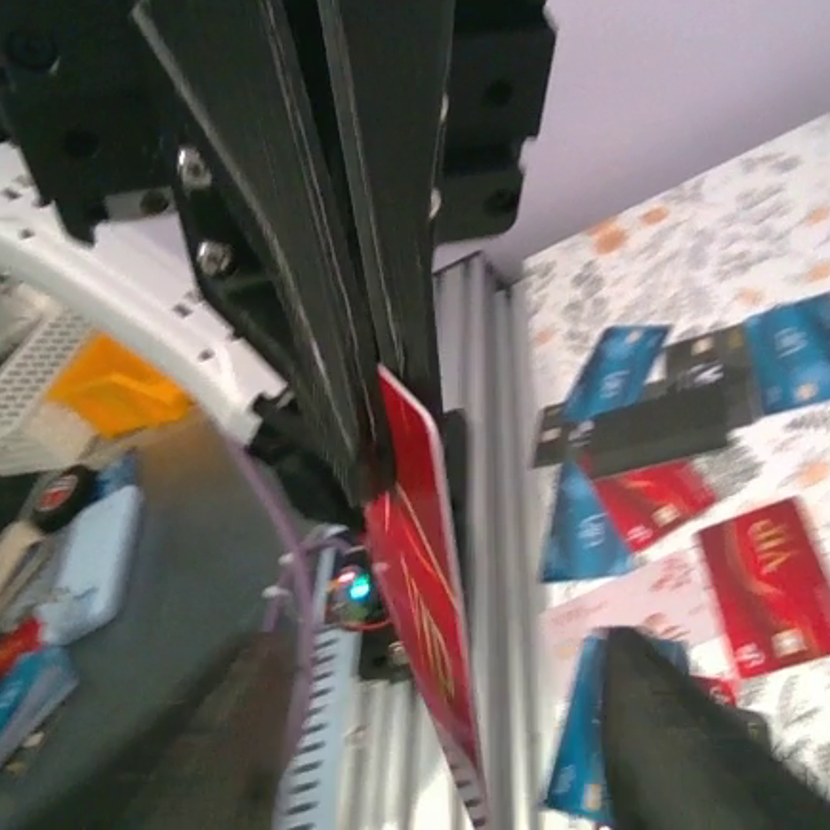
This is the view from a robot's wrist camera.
If a conveyor moved the blue card at 792,334 sideways until it reached the gripper, would it carry the blue card at 792,334 right or left in the camera image?

left

Would a small rightward shift of the gripper, as seen by the wrist camera, take it toward or away from the blue card at 792,334?

toward

Using top-left origin pixel coordinates, which of the red card at 783,611 or the blue card at 792,334 has the minimum vertical coordinate?

the blue card

